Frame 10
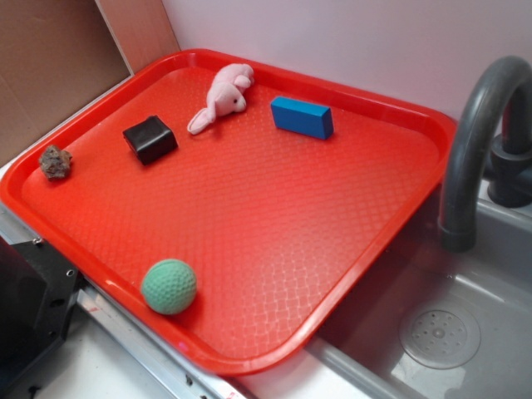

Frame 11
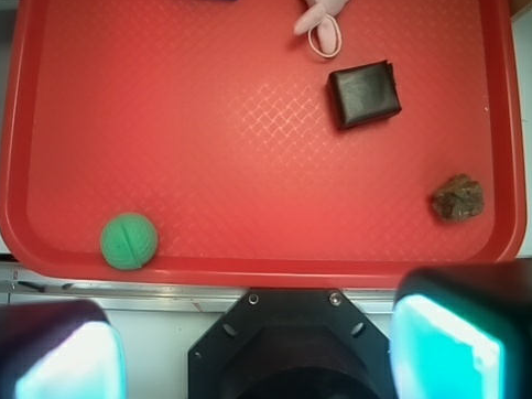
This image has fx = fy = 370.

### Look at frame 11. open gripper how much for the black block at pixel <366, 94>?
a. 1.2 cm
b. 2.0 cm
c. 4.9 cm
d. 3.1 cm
c

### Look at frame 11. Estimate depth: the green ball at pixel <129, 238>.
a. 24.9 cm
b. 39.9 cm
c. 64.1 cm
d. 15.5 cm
a

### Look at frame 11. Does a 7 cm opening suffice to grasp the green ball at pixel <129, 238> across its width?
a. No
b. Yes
b

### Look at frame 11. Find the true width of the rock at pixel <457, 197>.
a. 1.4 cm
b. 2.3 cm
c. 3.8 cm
c

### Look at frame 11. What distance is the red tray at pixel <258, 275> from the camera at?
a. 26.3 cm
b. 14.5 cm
a

